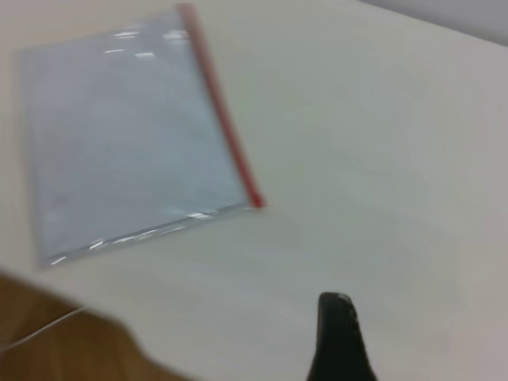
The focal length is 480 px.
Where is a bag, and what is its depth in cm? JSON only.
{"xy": [127, 144], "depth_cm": 57.3}
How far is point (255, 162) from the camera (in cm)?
57.2
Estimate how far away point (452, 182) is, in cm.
57.2
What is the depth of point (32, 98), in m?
0.60
